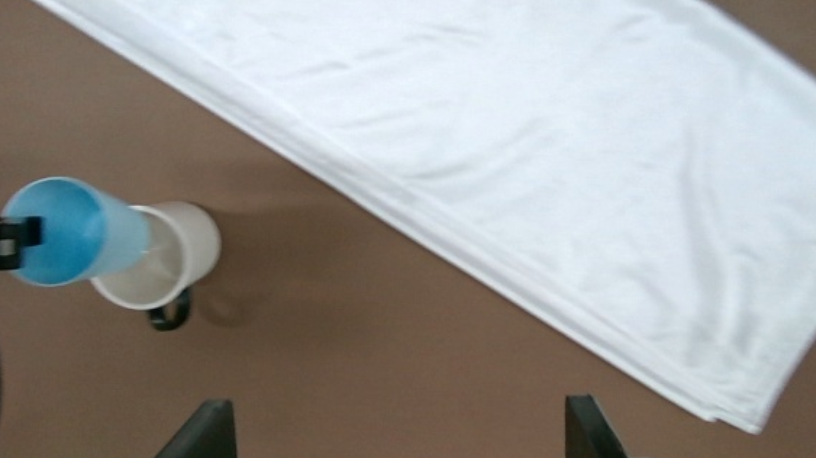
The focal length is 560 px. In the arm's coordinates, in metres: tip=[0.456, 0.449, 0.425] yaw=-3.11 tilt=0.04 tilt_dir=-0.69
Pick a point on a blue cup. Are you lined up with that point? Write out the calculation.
Blue cup: at (96, 235)
Where the gripper would land: (436, 222)
Error right in the image ≈ -0.225 m
Error up in the image ≈ 0.019 m, after correcting for the viewing angle (in raw pixels, the point is below the landing spot)
Image right, in the arm's axes = (cos(yaw), sin(yaw)) = (cos(-3.11), sin(-3.11)) = (-1.000, -0.032)
Image up, in the arm's axes = (-sin(yaw), cos(yaw)) = (0.032, -1.000)
Move = error right × image right + error up × image up = -0.225 × (-1.000, -0.032) + 0.019 × (0.032, -1.000) = (0.226, -0.012) m
Goal = tip + move = (0.456, 0.449) + (0.226, -0.012) = (0.682, 0.437) m
Distance to move = √(0.226² + (-0.012)²) = 0.226 m
Lined up (within 0.02 m)? 0.226 ≥ 0.02, so no
